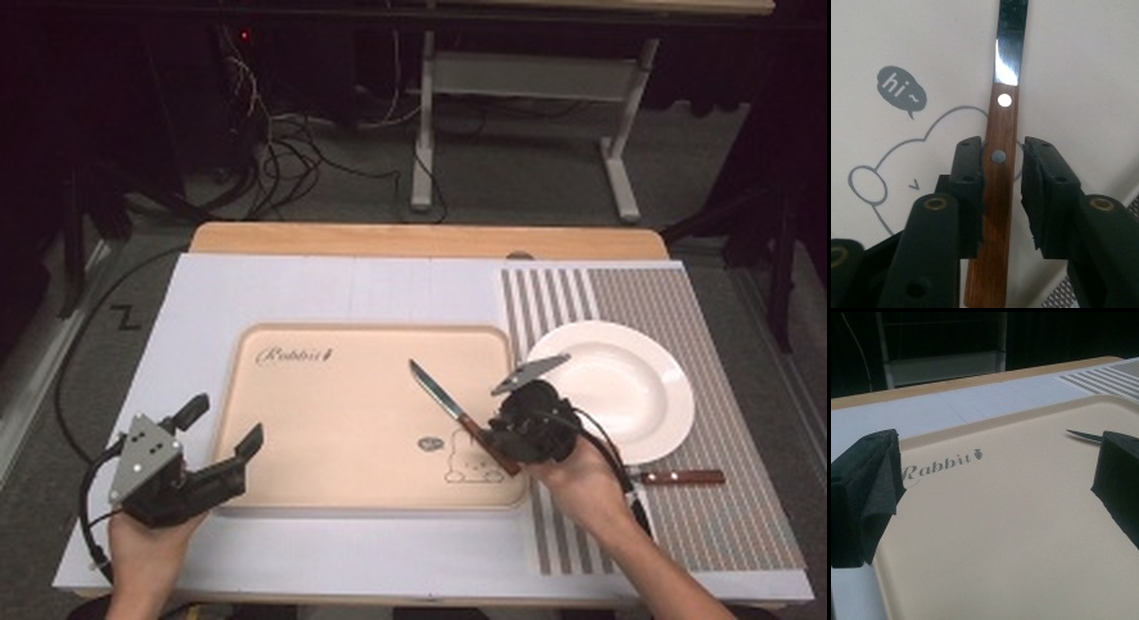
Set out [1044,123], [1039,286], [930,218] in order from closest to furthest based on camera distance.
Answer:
[930,218] < [1039,286] < [1044,123]

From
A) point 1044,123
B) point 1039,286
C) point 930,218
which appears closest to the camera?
point 930,218

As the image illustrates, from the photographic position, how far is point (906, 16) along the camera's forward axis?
15.4 centimetres

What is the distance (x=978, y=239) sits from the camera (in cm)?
8.0

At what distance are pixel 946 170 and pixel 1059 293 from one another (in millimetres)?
73

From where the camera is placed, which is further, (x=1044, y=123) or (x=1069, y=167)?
(x=1044, y=123)

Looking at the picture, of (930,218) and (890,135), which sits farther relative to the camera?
(890,135)

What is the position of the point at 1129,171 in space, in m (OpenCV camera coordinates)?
(0.065, 0.008, 0.126)

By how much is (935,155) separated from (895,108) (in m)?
0.033

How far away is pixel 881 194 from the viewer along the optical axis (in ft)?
0.423

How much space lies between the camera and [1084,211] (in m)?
0.069

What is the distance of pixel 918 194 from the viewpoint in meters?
0.128

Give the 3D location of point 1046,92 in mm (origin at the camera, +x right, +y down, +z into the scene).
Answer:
(30, -30, 139)

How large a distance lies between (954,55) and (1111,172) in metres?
0.097

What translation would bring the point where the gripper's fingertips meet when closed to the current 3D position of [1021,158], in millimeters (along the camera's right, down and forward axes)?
(8, -5, 4)

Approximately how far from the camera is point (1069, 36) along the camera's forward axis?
0.484 ft

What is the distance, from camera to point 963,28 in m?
0.151

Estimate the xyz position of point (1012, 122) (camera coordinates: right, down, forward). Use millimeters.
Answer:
(12, -14, 122)

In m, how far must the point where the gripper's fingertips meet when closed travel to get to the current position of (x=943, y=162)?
0.033

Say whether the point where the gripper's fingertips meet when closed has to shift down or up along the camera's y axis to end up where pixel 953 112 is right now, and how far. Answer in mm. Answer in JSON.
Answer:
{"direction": "up", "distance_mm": 27}

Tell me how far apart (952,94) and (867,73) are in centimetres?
4.7

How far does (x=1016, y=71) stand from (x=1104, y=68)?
0.148 ft

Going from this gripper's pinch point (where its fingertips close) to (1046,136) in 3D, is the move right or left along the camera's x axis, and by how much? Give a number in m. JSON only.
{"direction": "right", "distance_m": 0.022}

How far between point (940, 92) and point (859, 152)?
49 mm

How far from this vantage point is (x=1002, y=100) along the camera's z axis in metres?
0.135

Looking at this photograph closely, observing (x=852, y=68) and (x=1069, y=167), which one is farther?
(x=852, y=68)

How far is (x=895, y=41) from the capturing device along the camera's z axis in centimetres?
15.0
